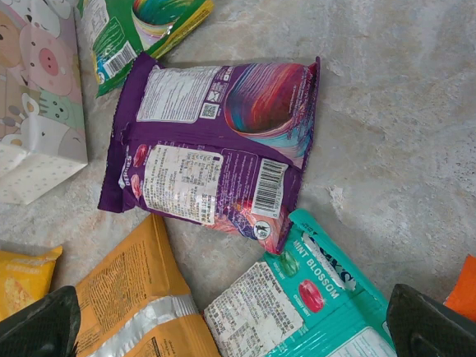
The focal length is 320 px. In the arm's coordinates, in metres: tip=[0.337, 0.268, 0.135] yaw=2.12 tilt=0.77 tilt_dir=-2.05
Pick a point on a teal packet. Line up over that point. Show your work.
Teal packet: at (323, 317)
Where the gripper would land: (314, 275)
Offset right in the picture: about 0.005 m
Offset up in the picture: about -0.022 m
Picture right, in the arm's axes = (cos(yaw), sin(yaw)) = (cos(2.12), sin(2.12)) = (-0.522, 0.853)
Picture up, in the arm's axes = (-sin(yaw), cos(yaw)) = (-0.853, -0.522)
Move = offset right * picture right + offset up * picture up = 0.005 * (-0.522, 0.853) + (-0.022) * (-0.853, -0.522) = (0.016, 0.016) m
Goal = tip + move = (0.337, 0.268) + (0.016, 0.016) = (0.353, 0.284) m
Distance to move = sqrt(0.016^2 + 0.016^2) = 0.023 m
Already lined up (within 0.02 m)? 0.023 >= 0.02, so no
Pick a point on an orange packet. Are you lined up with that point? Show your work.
Orange packet: at (135, 317)
Where the gripper would land: (314, 275)
Offset right in the picture: about -0.119 m
Offset up in the picture: about -0.032 m
Picture right, in the arm's axes = (cos(yaw), sin(yaw)) = (cos(2.12), sin(2.12)) = (-0.522, 0.853)
Picture up, in the arm's axes = (-sin(yaw), cos(yaw)) = (-0.853, -0.522)
Move = offset right * picture right + offset up * picture up = -0.119 * (-0.522, 0.853) + (-0.032) * (-0.853, -0.522) = (0.089, -0.085) m
Goal = tip + move = (0.337, 0.268) + (0.089, -0.085) = (0.426, 0.183) m
Distance to move = sqrt(0.089^2 + (-0.085)^2) = 0.123 m
Lined up (within 0.02 m)? 0.123 >= 0.02, so no
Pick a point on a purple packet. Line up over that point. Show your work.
Purple packet: at (217, 160)
Where the gripper would land: (314, 275)
Offset right in the picture: about -0.055 m
Offset up in the picture: about 0.071 m
Picture right, in the arm's axes = (cos(yaw), sin(yaw)) = (cos(2.12), sin(2.12)) = (-0.522, 0.853)
Picture up, in the arm's axes = (-sin(yaw), cos(yaw)) = (-0.853, -0.522)
Move = offset right * picture right + offset up * picture up = -0.055 * (-0.522, 0.853) + 0.071 * (-0.853, -0.522) = (-0.032, -0.084) m
Goal = tip + move = (0.337, 0.268) + (-0.032, -0.084) = (0.305, 0.184) m
Distance to move = sqrt((-0.032)^2 + (-0.084)^2) = 0.090 m
Already lined up (within 0.02 m)? 0.090 >= 0.02, so no
